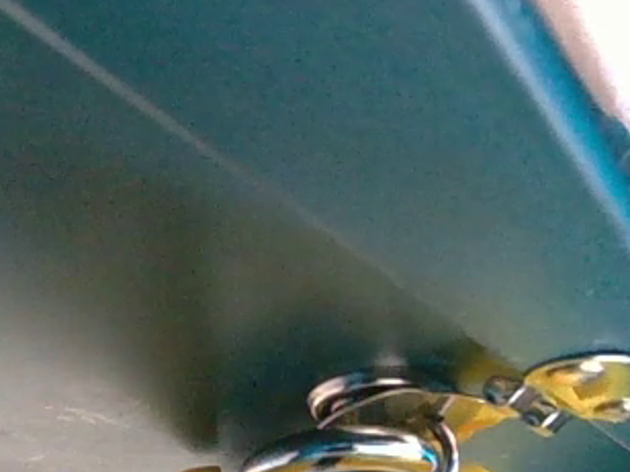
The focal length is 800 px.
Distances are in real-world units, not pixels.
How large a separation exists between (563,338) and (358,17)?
42 mm

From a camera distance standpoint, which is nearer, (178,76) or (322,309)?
(178,76)

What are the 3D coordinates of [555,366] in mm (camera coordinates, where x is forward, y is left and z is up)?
(73, -22, -12)

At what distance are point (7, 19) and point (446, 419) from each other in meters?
0.064

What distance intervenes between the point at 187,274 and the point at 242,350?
0.013 meters

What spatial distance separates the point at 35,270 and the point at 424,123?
3.3cm

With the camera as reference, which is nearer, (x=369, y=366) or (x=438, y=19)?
(x=438, y=19)

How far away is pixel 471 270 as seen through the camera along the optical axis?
0.193ft

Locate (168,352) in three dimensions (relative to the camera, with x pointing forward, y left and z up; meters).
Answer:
(0.072, 0.013, -0.011)

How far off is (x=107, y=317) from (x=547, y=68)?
1.65 inches

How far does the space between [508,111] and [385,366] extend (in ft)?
0.118

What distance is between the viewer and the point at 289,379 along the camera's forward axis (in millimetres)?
77

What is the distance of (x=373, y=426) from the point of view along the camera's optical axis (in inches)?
3.22

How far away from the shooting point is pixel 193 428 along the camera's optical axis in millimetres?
89

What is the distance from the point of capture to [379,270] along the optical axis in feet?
0.194

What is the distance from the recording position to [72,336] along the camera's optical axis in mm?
70

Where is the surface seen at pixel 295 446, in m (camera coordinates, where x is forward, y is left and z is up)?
(0.080, 0.002, -0.021)

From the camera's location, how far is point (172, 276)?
0.201ft

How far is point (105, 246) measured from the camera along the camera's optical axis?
58 millimetres

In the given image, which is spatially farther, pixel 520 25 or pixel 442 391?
pixel 442 391

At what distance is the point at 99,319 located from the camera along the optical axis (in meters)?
0.068
